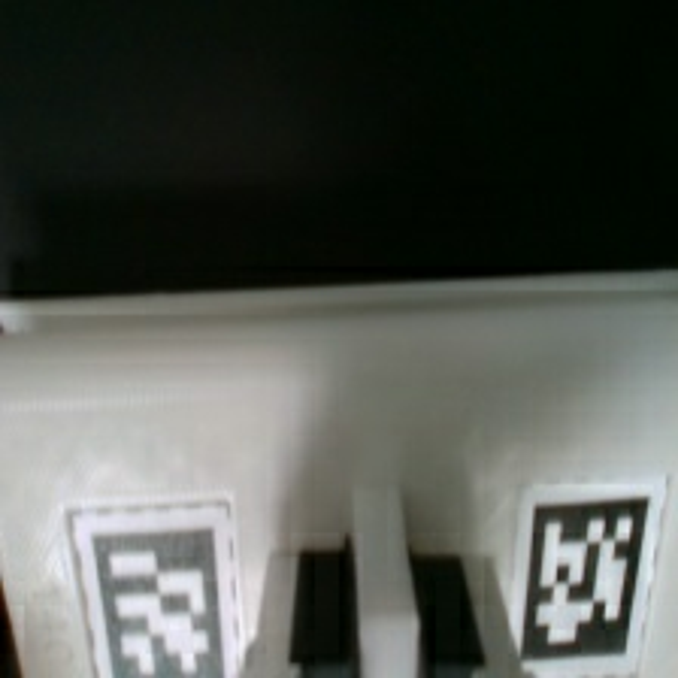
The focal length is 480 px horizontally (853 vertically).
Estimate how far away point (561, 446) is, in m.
0.078
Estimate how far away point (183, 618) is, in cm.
8.2
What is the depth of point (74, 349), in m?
0.073
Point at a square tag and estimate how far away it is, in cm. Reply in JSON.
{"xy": [158, 582], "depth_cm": 8.0}
